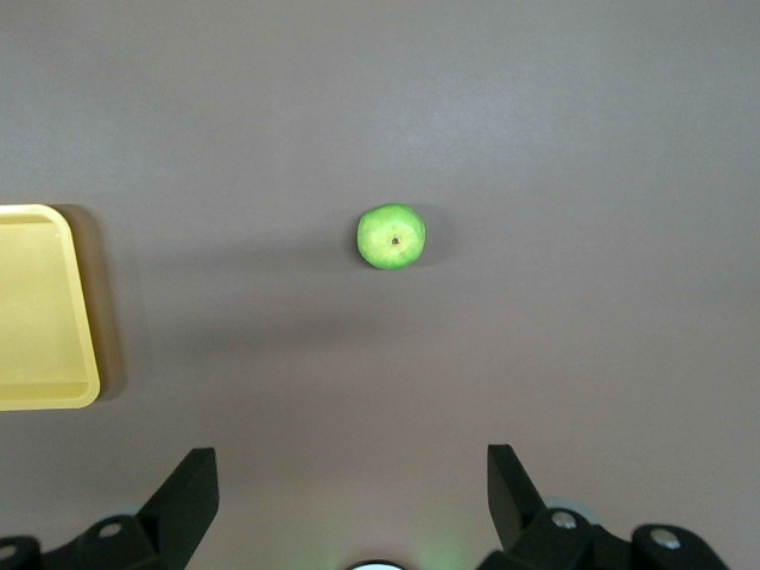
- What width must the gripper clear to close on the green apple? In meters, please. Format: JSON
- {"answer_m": 0.074}
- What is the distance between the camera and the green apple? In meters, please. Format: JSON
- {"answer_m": 0.502}
